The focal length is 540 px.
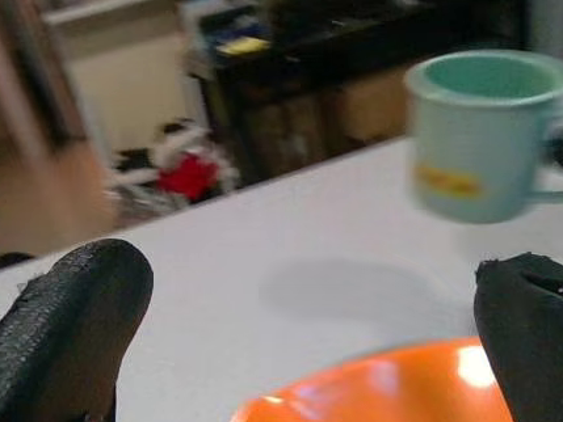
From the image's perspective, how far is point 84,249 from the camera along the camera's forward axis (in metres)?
0.09

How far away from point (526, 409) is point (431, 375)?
0.19 m

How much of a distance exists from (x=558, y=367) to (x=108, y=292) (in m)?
0.07

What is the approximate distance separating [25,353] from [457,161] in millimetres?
265

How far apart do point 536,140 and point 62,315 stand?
270 mm

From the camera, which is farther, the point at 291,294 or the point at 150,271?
the point at 291,294

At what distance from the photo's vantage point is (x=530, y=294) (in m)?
0.08

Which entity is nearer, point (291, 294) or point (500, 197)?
point (500, 197)

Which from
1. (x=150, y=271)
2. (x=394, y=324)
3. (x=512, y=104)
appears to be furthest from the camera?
(x=394, y=324)

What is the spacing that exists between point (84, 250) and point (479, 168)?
248 mm

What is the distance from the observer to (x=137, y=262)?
9.0cm

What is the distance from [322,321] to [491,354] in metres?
0.32

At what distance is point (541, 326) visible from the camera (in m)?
0.08

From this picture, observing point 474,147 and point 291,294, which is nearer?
point 474,147

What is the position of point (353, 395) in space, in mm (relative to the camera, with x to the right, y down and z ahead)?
(37, 94, 270)

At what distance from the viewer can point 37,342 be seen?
0.211 feet

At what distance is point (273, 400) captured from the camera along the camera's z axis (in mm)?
259

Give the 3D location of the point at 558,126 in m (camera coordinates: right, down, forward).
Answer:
(0.142, -0.043, 0.281)

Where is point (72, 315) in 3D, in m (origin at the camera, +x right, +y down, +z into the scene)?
(-0.028, 0.014, 0.070)

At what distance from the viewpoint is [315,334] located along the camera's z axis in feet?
1.30

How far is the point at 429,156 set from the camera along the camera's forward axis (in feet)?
1.00

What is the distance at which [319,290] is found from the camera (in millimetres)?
445

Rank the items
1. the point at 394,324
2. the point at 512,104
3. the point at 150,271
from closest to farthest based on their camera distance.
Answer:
1. the point at 150,271
2. the point at 512,104
3. the point at 394,324
